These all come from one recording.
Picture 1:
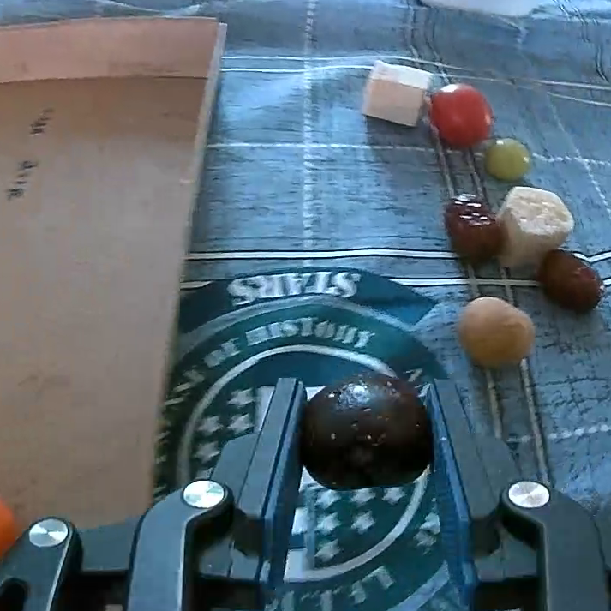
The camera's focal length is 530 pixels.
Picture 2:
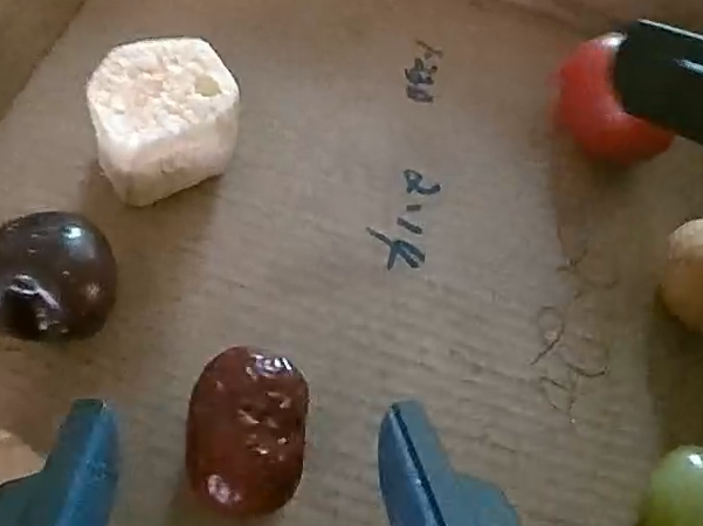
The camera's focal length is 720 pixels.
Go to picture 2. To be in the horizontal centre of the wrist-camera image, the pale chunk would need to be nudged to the right.
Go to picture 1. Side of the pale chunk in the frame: right.
